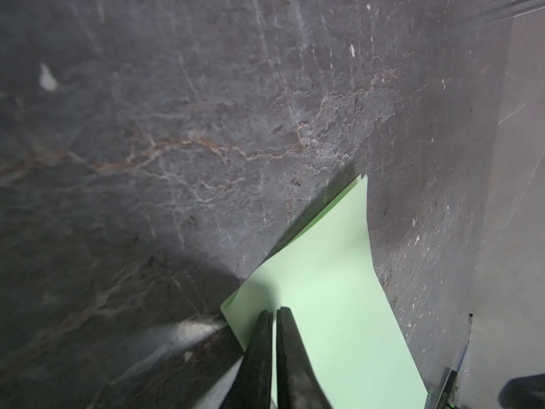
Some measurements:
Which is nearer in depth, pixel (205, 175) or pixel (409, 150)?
pixel (205, 175)
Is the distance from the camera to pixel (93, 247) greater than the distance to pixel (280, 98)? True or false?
false
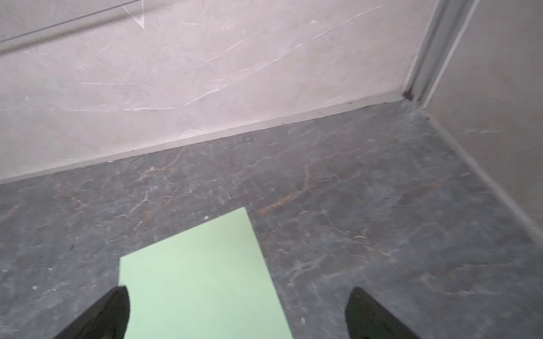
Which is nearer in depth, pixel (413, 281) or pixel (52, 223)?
pixel (413, 281)
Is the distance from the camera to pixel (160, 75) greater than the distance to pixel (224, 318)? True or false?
true
